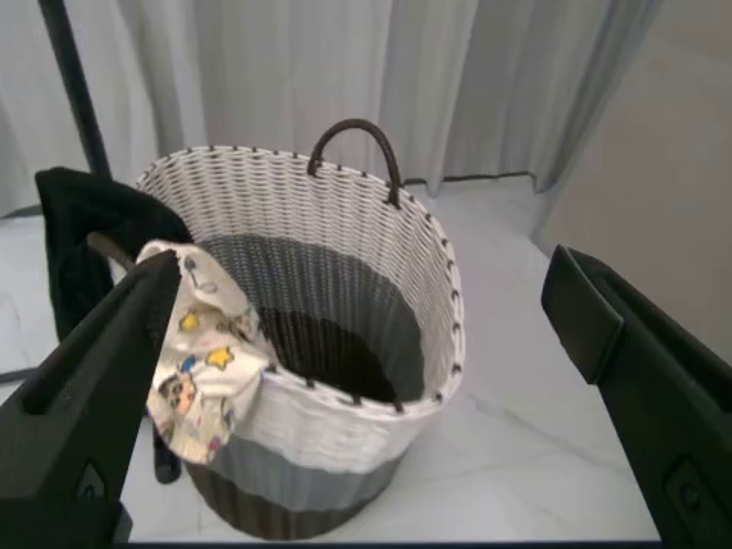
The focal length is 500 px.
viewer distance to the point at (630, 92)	1.125 m.
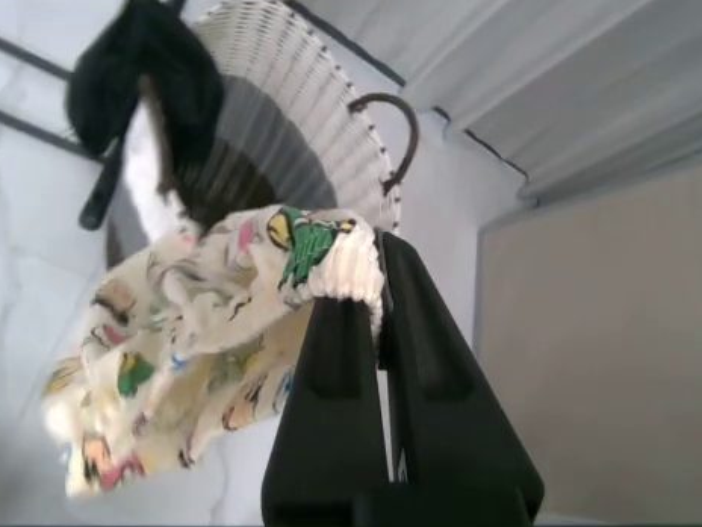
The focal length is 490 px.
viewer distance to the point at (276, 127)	0.847 m.
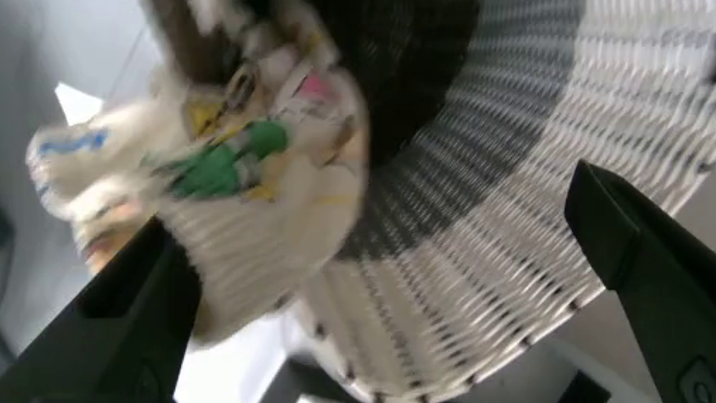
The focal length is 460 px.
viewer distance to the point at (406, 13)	0.579 m.
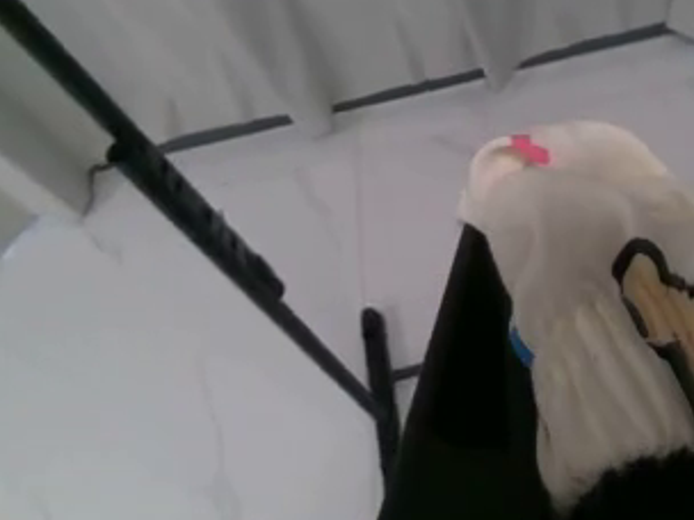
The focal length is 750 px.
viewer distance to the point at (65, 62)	0.564 m.
